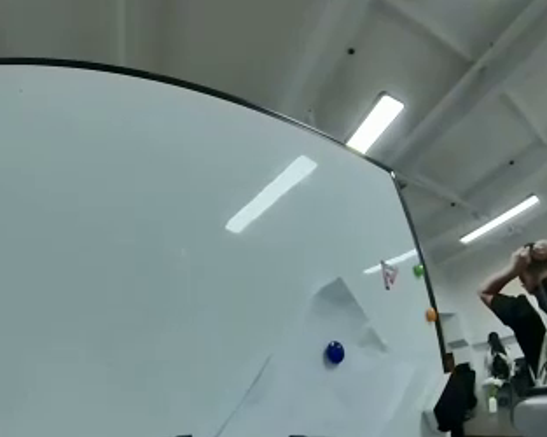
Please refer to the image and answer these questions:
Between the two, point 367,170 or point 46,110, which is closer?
point 46,110

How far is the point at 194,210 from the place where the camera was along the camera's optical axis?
333mm

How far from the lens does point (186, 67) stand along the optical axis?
8.219 ft

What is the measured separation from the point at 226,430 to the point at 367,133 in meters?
2.232

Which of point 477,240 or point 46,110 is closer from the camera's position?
point 46,110

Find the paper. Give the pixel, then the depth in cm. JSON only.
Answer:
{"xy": [290, 422], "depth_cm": 23.5}

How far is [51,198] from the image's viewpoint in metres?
0.248

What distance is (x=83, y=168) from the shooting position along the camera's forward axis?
0.289 metres

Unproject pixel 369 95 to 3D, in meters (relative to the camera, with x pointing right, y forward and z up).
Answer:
(1.018, 2.864, 1.354)

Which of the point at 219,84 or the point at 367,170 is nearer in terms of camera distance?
the point at 367,170

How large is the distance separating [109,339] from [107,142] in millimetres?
263

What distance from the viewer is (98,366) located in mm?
180

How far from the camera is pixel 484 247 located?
4.399m

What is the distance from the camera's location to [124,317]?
0.218 m

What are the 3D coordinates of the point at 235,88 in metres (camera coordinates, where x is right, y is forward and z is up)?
(-0.366, 2.755, 1.355)

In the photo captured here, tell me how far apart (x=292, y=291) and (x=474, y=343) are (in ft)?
18.435

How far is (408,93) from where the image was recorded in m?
2.815

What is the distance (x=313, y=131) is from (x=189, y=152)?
324mm
